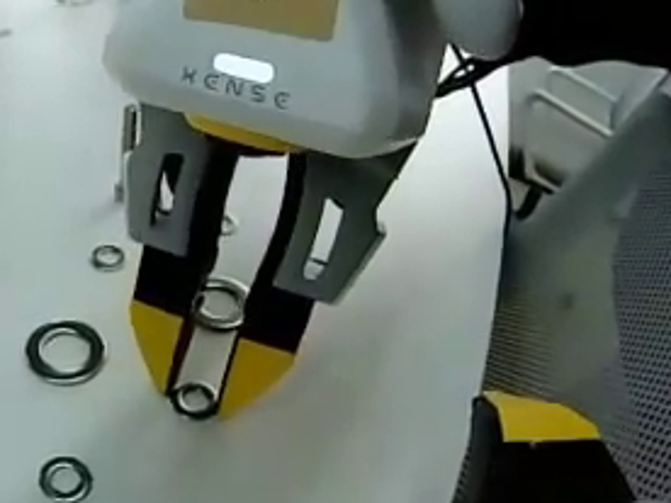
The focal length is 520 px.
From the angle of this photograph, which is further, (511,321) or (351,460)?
(511,321)

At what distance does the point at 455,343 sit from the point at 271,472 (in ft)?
0.426

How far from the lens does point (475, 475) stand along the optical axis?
97 mm

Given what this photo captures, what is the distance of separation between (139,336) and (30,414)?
0.190 ft

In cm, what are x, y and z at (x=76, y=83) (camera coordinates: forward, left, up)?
(41.0, 23.4, 15.3)

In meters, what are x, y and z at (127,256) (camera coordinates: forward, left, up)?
(0.258, 0.109, -0.004)

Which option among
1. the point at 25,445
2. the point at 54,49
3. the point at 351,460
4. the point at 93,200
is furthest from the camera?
the point at 54,49

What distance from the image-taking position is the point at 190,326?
18.4 centimetres

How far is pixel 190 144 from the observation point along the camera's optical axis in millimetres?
148

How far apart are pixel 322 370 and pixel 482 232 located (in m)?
0.198

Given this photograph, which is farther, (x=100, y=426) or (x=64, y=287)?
(x=64, y=287)

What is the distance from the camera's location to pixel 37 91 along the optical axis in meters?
0.380

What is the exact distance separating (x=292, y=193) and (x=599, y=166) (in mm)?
271

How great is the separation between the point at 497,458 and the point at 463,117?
54.3 centimetres

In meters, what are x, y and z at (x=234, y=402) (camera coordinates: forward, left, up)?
(0.187, 0.036, -0.058)

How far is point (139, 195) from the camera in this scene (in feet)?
0.513

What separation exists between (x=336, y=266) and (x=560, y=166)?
1220mm

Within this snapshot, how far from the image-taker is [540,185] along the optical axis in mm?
1258

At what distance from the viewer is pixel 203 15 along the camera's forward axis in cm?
7.5

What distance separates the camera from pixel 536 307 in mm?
306

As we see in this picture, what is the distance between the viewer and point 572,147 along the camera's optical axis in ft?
4.069

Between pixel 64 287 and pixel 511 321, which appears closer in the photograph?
pixel 64 287

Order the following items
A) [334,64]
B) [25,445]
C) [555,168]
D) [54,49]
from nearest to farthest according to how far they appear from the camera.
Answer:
[334,64] → [25,445] → [54,49] → [555,168]
